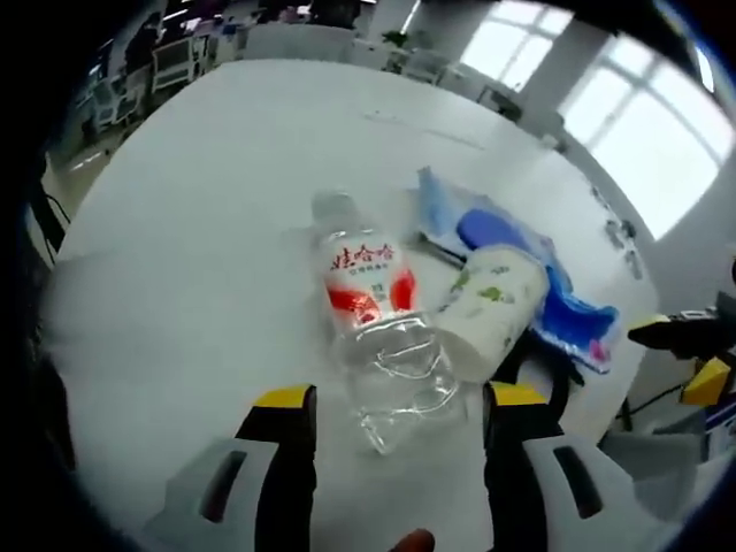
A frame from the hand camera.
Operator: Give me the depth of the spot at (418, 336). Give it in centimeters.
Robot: 11.8cm
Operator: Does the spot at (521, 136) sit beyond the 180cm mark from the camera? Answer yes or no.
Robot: no
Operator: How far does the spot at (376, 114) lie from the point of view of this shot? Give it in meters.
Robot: 0.365m
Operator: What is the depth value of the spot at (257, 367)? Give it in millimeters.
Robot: 124mm
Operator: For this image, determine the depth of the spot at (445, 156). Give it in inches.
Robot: 13.8in
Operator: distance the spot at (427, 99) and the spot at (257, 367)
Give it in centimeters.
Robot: 74.8cm
